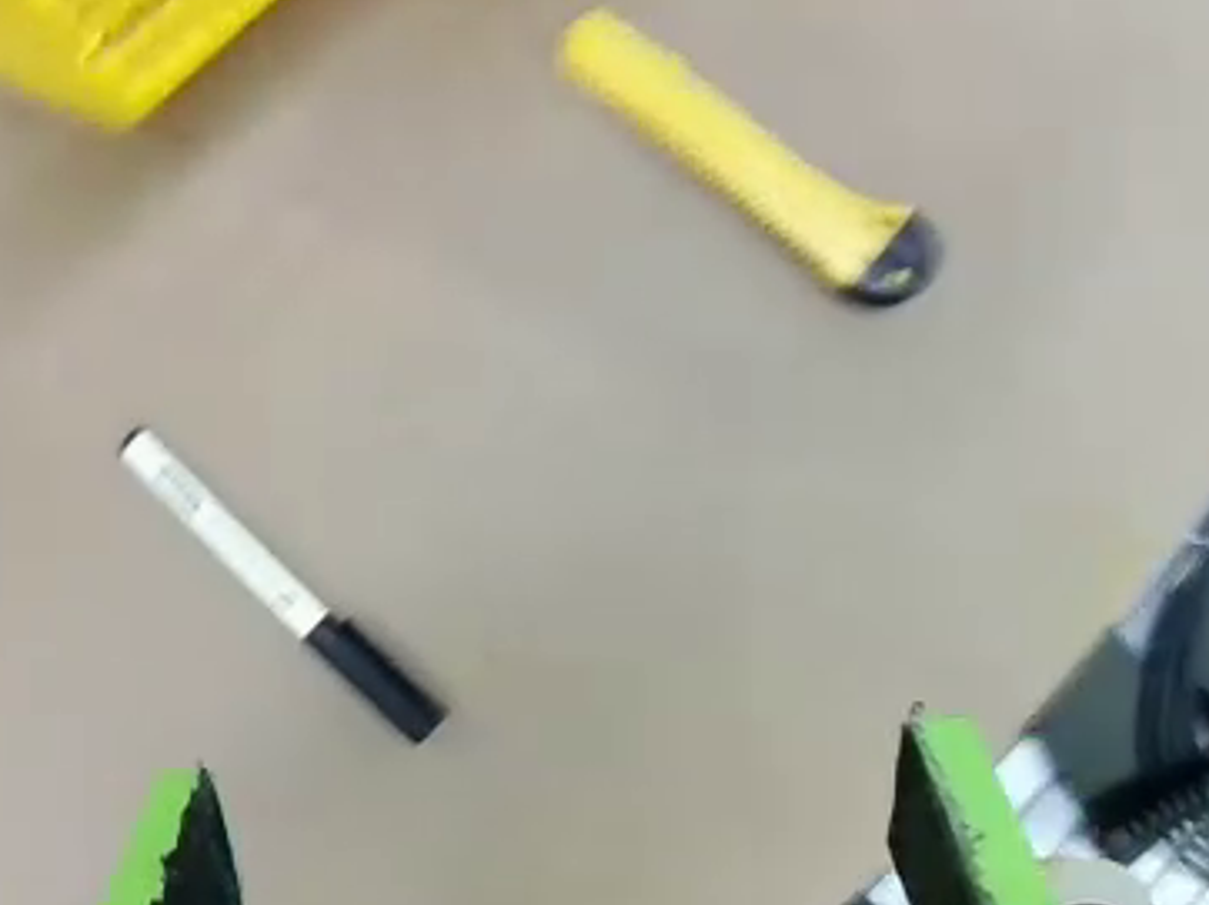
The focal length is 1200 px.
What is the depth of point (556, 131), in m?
0.40
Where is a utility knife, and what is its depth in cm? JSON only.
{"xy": [743, 155], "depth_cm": 38.6}
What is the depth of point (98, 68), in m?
0.33
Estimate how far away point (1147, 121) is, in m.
0.40
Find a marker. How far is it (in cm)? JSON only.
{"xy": [278, 589], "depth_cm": 38.3}
